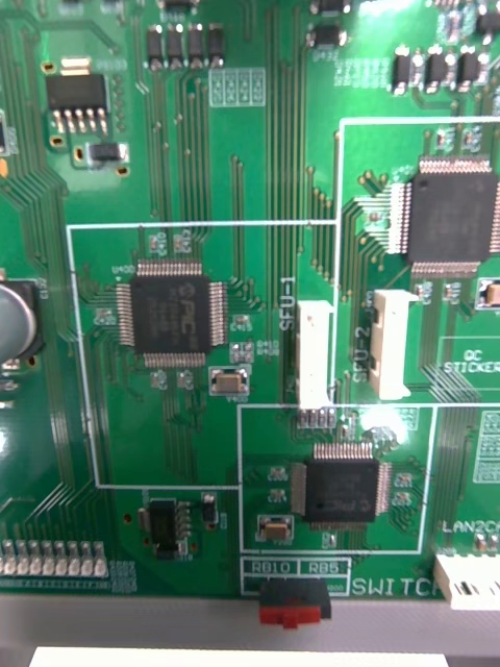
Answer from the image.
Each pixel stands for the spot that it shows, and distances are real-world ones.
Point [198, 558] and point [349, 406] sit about 1.3 inches from each other.
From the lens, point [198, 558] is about 2.4 inches away.
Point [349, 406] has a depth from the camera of 2.1 inches.
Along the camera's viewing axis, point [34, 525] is 2.4 inches out.
